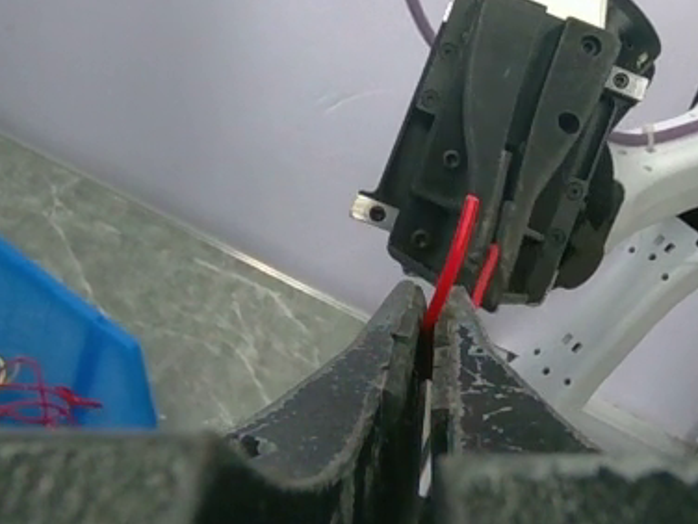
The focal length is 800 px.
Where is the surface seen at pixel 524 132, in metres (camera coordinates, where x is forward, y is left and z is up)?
(0.256, -0.058, 0.042)

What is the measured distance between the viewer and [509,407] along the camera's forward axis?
0.088 metres

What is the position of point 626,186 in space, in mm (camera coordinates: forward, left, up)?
(438, -158, 42)

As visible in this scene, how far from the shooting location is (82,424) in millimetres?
647

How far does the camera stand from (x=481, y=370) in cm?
10.0

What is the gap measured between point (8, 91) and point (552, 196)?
908 millimetres

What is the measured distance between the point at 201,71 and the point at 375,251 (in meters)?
0.284

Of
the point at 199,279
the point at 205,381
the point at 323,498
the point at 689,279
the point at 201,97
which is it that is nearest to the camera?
the point at 323,498

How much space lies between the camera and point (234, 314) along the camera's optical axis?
848 mm

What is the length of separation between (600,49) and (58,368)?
0.511 m

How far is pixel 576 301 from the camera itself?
616mm

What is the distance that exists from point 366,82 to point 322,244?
20.7 centimetres

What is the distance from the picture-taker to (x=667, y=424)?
2.996 feet

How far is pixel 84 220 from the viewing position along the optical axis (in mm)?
898

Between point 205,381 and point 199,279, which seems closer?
point 205,381

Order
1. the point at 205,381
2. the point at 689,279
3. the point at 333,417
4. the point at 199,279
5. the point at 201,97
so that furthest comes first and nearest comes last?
1. the point at 201,97
2. the point at 199,279
3. the point at 205,381
4. the point at 689,279
5. the point at 333,417

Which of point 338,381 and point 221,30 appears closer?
point 338,381

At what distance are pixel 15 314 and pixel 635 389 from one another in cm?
64.8

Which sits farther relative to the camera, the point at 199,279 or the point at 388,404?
the point at 199,279

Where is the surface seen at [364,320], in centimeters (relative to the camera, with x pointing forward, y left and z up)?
(91.4, -2.1, -6.5)

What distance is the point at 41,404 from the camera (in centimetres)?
65.1

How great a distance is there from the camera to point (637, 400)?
91.4 cm

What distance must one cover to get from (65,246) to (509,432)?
82.7cm
